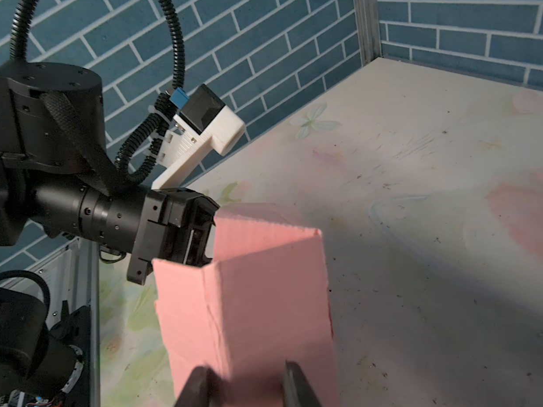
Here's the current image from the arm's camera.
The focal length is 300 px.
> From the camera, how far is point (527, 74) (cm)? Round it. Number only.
51
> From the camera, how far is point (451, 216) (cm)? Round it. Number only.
37
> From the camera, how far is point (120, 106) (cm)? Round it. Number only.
54
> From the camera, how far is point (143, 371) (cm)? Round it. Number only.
36
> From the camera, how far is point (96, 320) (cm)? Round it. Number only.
44
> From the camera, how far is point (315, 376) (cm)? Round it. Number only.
10
